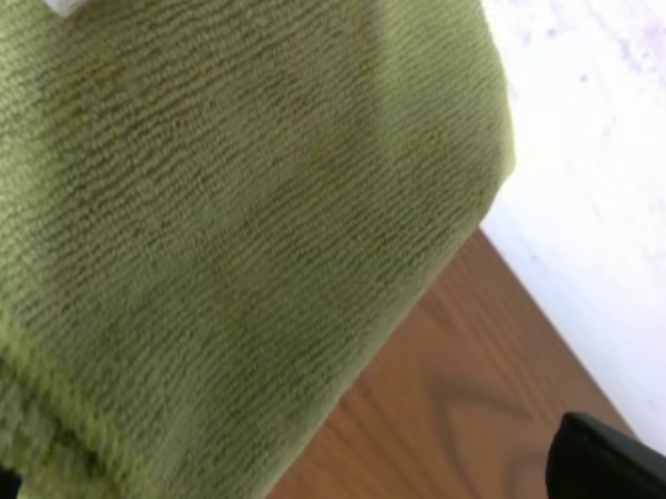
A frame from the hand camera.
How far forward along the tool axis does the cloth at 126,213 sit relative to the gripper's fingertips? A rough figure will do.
Around 2 cm to go.
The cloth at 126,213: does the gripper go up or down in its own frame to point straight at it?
It's up in the gripper's frame.
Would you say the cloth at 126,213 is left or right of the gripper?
For the cloth at 126,213, it's left.
